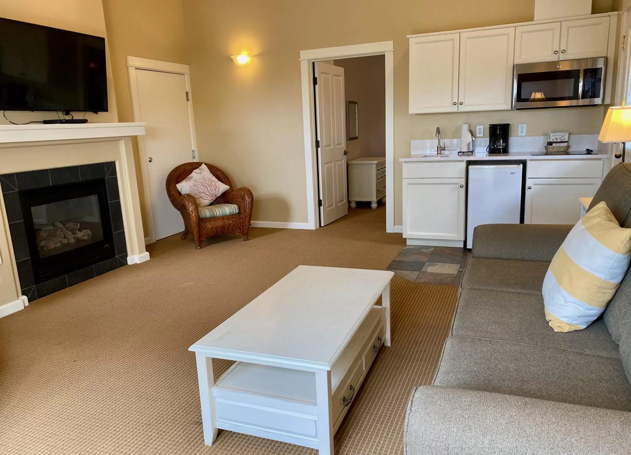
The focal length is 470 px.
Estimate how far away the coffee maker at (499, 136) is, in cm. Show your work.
Edges: (498, 123), (498, 153)
Real size ~ 29.8 cm
Size in the image = 153 - 123 = 30 px
Depth = focal length * real size / size in the image = 470 * 29.8 / 30 = 466.9 cm
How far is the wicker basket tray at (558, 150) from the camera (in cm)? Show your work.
Edges: (545, 150), (569, 149)
Real size ~ 22.0 cm
Size in the image = sqrt((569 - 545)**2 + (150 - 149)**2) = 24 px
Depth = focal length * real size / size in the image = 470 * 22.0 / 24 = 430.8 cm
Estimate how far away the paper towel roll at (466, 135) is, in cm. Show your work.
Edges: (467, 123), (466, 151)
Real size ~ 28.0 cm
Size in the image = sqrt((467 - 466)**2 + (151 - 123)**2) = 28 px
Depth = focal length * real size / size in the image = 470 * 28.0 / 28 = 470.0 cm
